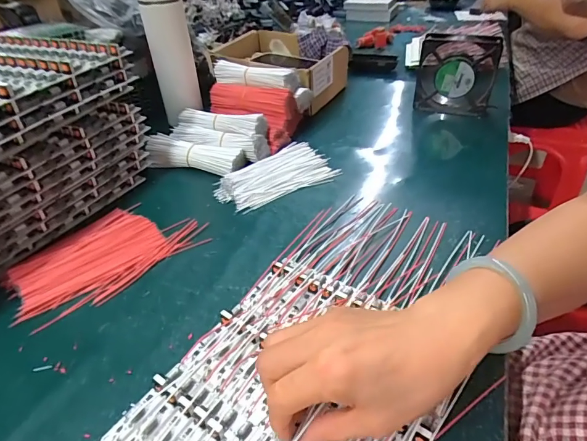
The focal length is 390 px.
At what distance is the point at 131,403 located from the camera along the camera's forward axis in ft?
0.97

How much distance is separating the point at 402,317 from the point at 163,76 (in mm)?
602

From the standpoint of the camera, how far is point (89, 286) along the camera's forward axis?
0.39m

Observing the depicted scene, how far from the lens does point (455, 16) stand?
1243mm

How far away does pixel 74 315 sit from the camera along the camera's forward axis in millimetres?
361

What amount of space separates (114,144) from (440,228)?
409 mm

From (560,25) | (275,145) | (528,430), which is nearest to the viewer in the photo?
(528,430)

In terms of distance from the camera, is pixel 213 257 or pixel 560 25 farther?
pixel 560 25

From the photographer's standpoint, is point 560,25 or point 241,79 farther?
point 560,25

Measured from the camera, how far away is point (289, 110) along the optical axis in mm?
605

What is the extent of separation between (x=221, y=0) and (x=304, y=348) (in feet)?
4.51

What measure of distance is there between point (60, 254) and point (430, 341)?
15.05 inches

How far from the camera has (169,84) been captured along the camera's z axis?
2.238 ft

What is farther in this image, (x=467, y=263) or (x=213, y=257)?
(x=213, y=257)

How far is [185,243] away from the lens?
44.0cm

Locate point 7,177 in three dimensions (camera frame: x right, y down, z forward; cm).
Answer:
(-27.8, -4.2, 37.6)

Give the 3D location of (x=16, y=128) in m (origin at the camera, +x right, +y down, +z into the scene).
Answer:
(-0.259, -0.086, 0.362)

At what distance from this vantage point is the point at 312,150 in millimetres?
584

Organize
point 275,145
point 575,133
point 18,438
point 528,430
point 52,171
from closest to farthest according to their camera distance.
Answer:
point 18,438 → point 528,430 → point 52,171 → point 275,145 → point 575,133

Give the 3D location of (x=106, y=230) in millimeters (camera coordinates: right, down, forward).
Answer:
(-217, 11, 450)

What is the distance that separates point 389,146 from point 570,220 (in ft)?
1.01

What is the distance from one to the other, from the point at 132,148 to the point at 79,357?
29.1 cm

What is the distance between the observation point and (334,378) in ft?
0.71
